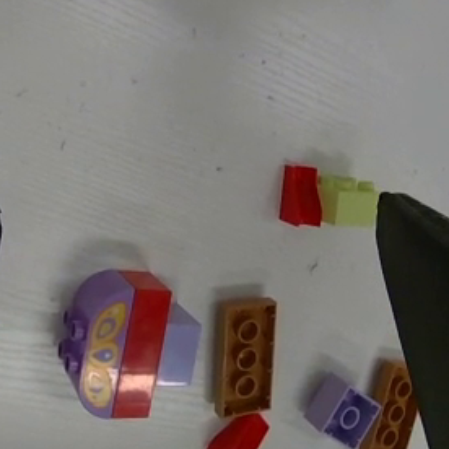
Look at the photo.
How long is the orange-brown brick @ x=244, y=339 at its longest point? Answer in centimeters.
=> 6.8 centimeters
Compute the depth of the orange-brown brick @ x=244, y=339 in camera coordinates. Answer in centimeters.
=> 35.2 centimeters
